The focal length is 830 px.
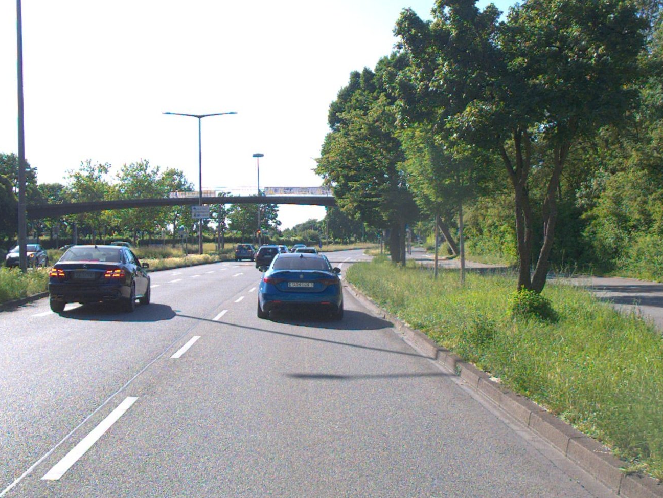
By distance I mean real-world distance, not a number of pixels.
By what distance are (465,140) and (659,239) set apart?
687 inches

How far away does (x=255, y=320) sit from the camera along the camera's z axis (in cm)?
1778

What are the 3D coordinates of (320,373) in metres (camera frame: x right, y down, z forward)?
(-0.14, 1.49, 10.41)

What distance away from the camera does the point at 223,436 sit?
275 inches

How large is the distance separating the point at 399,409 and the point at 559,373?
165 cm

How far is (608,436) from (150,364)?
6404 mm

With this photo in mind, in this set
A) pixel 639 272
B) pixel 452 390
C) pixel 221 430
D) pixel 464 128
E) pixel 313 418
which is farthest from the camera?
pixel 639 272

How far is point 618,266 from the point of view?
1288 inches

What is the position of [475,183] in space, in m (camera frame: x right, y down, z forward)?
(4.33, -1.88, 25.13)

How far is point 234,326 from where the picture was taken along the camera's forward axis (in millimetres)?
16183

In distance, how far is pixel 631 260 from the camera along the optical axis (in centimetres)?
3192

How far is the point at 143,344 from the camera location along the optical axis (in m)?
13.0

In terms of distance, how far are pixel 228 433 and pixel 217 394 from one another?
186 cm

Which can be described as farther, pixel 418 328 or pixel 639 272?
pixel 639 272

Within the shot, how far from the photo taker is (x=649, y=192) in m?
32.3

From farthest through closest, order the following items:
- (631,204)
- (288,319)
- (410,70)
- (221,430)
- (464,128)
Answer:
(631,204) → (288,319) → (410,70) → (464,128) → (221,430)

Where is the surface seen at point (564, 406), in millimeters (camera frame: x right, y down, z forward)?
(1996, 1290, 7179)

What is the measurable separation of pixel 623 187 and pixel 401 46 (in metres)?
23.1

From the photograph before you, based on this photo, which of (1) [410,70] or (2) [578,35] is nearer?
(2) [578,35]

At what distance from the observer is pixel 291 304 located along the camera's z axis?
1689 centimetres

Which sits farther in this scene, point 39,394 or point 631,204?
point 631,204

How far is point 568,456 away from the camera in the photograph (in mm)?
6452

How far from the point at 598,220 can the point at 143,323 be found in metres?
24.5
